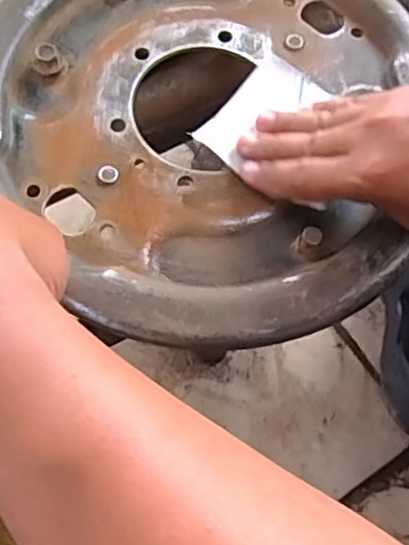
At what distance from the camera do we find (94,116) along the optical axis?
37.5cm

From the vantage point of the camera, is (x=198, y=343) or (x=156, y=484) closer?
(x=156, y=484)

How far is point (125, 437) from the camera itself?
0.509 feet

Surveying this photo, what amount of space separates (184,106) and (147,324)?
0.602 ft

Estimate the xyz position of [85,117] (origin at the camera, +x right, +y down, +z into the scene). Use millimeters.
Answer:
(-74, -96, 375)

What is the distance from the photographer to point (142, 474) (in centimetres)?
15.0

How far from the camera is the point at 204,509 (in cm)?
14.8

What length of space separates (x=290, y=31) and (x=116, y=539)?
355 mm

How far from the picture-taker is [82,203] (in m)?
0.353

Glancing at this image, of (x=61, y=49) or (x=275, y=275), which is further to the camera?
(x=61, y=49)

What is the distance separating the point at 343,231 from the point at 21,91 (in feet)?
0.711

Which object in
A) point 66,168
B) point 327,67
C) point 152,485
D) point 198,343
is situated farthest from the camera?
point 327,67

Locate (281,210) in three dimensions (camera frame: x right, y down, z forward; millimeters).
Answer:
(45, -36, 363)

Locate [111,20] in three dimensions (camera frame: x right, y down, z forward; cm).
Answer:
(-6.2, -16.9, 40.5)

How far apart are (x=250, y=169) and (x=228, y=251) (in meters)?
0.051

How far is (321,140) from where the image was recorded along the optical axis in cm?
34.1

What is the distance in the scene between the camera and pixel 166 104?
42.7cm

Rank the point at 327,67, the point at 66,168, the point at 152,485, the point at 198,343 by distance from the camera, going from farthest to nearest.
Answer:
the point at 327,67
the point at 66,168
the point at 198,343
the point at 152,485

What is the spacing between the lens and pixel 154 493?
0.148 m

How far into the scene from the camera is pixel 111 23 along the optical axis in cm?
40.4

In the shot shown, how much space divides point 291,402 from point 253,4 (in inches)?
16.83

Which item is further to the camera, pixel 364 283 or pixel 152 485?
pixel 364 283

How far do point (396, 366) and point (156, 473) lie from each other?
0.544 metres
